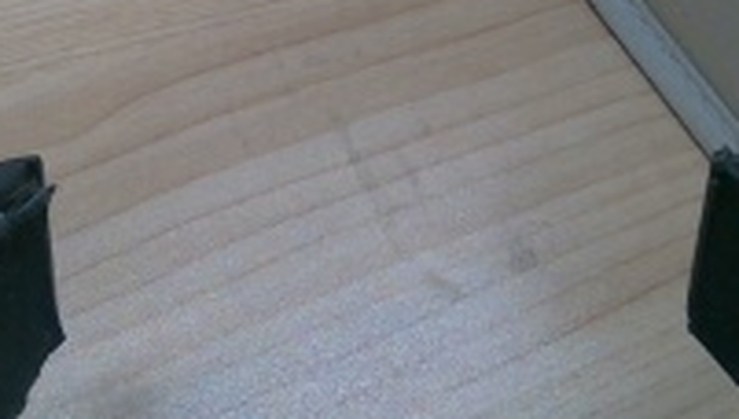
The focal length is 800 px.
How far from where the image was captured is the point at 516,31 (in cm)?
17.6

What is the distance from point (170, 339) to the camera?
0.133m

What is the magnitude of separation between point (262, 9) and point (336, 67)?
2.2 centimetres

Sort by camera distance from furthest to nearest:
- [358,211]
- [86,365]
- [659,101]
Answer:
[659,101] → [358,211] → [86,365]

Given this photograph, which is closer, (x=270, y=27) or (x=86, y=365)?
(x=86, y=365)

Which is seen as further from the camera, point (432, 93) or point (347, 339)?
point (432, 93)

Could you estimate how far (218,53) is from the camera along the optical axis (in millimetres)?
163

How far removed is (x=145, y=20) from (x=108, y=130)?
29 millimetres

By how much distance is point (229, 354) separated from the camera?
0.134 m

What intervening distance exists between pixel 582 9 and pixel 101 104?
10.8cm

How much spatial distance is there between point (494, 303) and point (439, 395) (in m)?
0.020

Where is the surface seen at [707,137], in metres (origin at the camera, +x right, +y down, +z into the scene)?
(0.066, -0.015, 0.164)

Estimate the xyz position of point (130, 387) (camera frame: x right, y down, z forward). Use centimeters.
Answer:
(-3.9, 2.9, 12.8)

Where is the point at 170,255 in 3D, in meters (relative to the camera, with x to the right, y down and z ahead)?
(-0.036, 0.008, 0.140)

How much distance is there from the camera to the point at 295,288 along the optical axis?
141 millimetres

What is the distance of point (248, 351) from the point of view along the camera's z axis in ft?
0.441

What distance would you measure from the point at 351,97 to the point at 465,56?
27mm

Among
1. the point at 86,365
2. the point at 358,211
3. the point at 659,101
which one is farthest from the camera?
the point at 659,101

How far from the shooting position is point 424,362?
0.454ft

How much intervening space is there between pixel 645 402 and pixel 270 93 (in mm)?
88

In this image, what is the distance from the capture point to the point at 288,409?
131 millimetres

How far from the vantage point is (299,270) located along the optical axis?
142 millimetres

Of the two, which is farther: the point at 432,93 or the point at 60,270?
the point at 432,93
